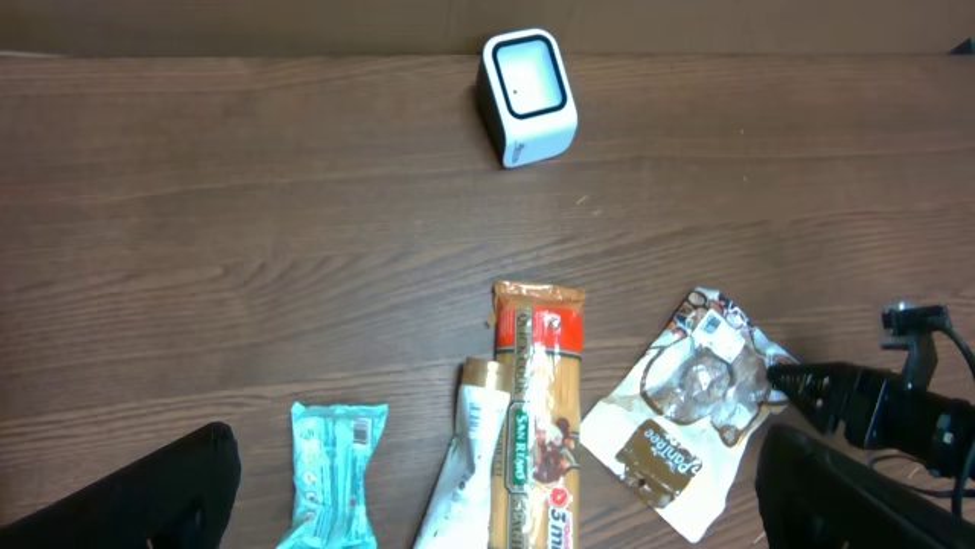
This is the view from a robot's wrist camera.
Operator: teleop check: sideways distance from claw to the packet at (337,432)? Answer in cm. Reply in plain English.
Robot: Close to 13.3 cm left.
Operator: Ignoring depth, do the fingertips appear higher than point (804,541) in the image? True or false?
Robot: True.
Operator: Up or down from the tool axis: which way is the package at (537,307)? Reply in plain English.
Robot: Shift down.
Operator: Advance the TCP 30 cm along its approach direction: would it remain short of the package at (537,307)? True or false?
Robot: True.
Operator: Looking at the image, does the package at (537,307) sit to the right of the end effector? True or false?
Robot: True.
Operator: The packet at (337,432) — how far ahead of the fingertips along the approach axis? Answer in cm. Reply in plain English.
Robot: Close to 25.8 cm.
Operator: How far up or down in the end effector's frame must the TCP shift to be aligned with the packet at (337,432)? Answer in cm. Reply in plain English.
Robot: Move the gripper 24.2 cm down.
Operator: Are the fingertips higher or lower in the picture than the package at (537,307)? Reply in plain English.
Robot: The fingertips are lower in the picture.
